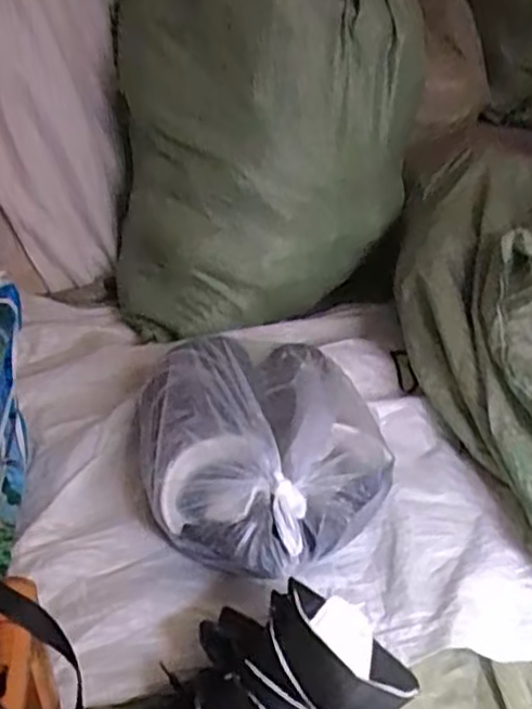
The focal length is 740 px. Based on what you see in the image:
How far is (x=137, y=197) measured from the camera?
1.39 meters

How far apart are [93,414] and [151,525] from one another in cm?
26.1

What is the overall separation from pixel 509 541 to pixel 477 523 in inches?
2.09

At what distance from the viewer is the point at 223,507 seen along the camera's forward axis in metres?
0.95

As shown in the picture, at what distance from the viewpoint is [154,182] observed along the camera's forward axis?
1.34 metres

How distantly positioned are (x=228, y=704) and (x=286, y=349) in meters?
0.61

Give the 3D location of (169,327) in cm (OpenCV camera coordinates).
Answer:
(-18.7, -5.2, 143.3)

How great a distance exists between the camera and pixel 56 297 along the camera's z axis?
151.1cm

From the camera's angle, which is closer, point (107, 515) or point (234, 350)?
point (107, 515)

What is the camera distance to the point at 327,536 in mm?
952

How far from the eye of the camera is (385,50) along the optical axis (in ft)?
4.46

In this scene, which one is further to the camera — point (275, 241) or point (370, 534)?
point (275, 241)

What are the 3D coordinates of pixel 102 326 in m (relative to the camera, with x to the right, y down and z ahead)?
(-0.320, -0.055, 1.439)

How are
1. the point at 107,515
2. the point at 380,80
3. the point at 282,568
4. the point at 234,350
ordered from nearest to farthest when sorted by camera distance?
the point at 282,568 < the point at 107,515 < the point at 234,350 < the point at 380,80

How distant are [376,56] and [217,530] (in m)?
0.91

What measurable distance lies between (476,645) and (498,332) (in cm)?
52.7

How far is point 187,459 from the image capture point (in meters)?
1.02

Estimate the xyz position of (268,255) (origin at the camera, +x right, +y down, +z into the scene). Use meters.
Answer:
(0.003, -0.179, 1.352)

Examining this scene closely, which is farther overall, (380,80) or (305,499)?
(380,80)

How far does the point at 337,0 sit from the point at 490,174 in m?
0.52

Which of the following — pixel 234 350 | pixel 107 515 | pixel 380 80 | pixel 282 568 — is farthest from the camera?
pixel 380 80

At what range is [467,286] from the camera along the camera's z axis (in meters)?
1.32

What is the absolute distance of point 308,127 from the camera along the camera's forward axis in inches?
52.05
